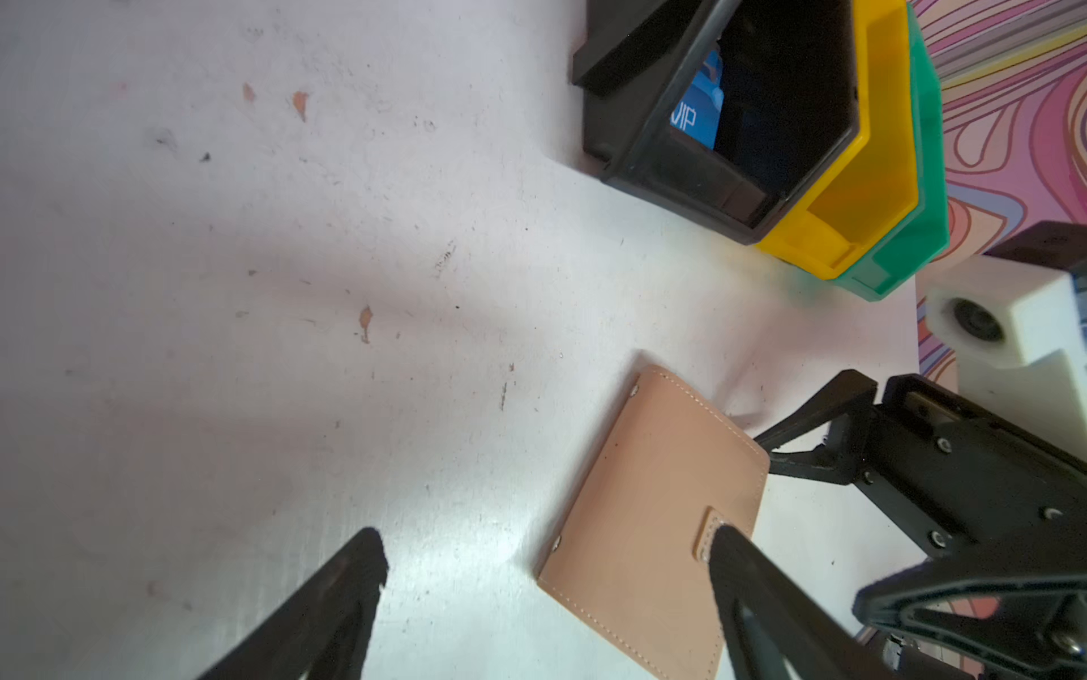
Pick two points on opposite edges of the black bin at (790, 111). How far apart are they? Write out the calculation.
True span: about 13.1 cm
Opposite edges: (583, 121), (859, 121)
Span in pixels = 859 - 583 = 276 px
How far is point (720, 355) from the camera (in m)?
0.244
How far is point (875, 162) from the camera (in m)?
0.267
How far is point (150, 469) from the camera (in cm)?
9.1
